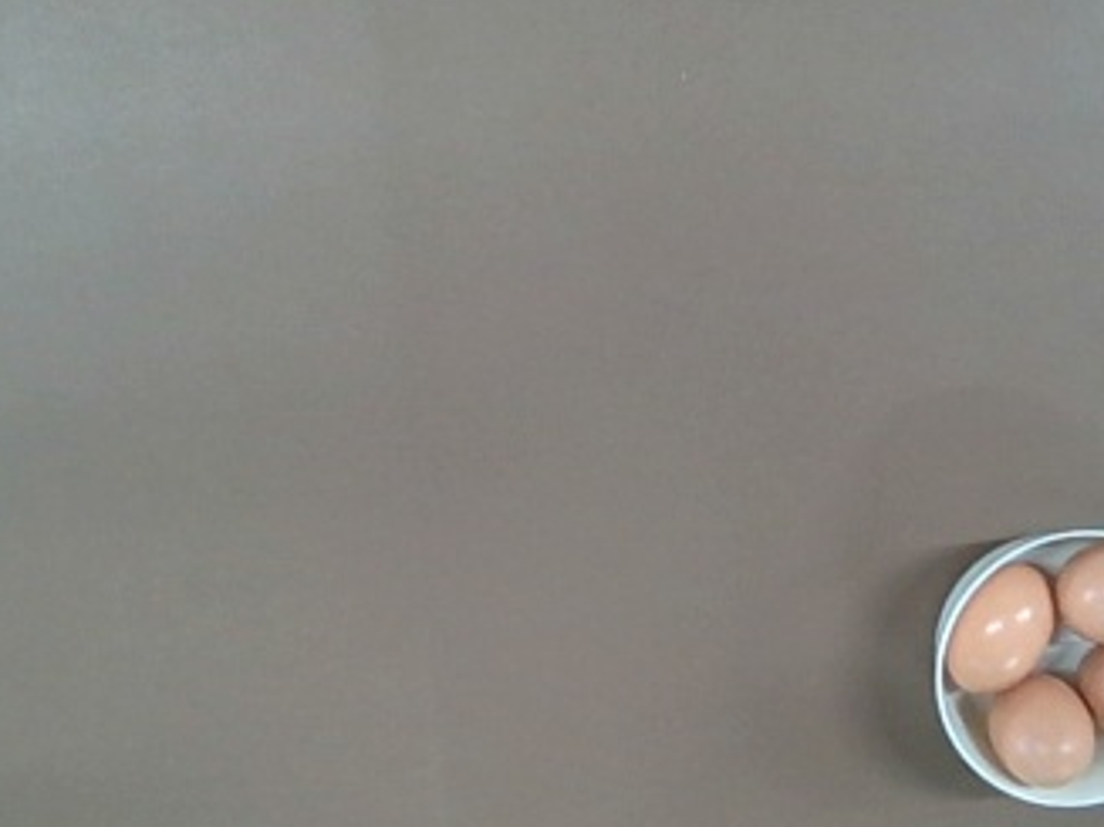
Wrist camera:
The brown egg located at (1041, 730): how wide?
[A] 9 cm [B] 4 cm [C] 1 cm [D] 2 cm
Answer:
B
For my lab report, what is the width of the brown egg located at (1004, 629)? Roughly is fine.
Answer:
4 cm
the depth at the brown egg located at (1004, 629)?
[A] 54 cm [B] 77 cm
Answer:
A
